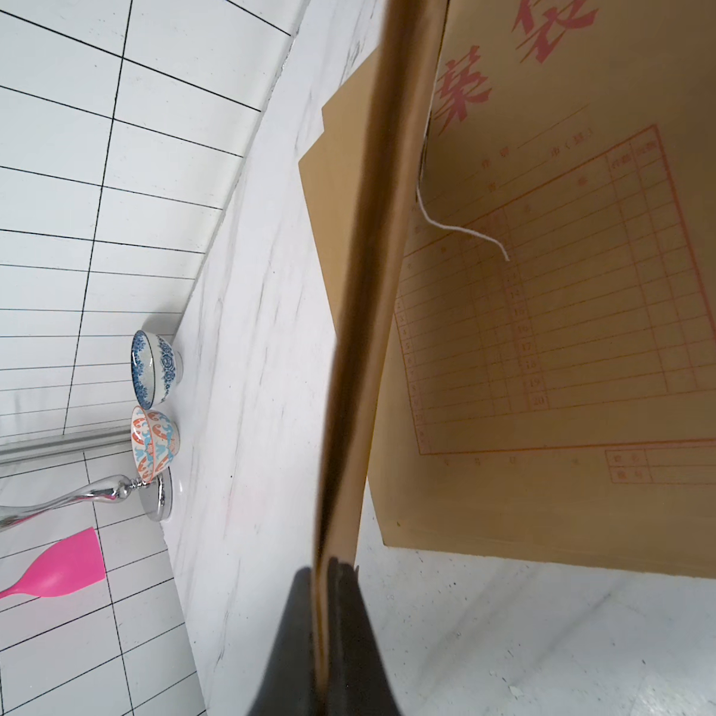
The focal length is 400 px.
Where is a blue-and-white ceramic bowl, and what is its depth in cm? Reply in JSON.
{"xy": [157, 366], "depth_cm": 60.8}
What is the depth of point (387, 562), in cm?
33.8
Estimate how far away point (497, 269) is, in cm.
24.7
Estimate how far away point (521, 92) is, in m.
0.229
